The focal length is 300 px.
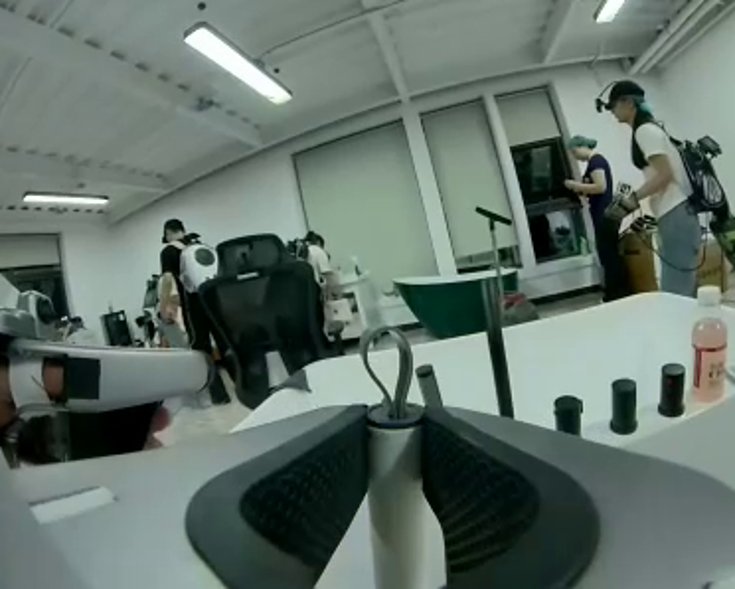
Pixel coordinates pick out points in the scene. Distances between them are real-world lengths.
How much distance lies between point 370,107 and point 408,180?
0.940 meters

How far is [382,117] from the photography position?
3115mm

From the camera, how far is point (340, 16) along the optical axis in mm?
1696

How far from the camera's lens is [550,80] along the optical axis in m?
2.464

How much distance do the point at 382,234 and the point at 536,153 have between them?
80.67 inches

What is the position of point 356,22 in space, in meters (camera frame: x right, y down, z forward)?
(-0.139, -2.106, 1.775)

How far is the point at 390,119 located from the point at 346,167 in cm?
77.6

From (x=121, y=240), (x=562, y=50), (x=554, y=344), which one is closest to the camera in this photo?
(x=554, y=344)

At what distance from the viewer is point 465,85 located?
9.134 feet

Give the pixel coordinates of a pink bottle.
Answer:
(712,342)

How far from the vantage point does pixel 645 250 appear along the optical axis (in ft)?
5.529

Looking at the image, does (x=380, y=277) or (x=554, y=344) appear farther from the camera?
(x=380, y=277)

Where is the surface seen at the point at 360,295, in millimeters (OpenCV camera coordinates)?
(-73, 13, 3101)

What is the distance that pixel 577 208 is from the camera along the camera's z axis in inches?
109.87

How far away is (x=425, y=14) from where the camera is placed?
1.755m

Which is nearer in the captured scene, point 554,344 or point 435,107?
point 554,344

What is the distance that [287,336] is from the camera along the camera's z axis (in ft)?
4.261

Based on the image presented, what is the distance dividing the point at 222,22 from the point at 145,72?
0.792m
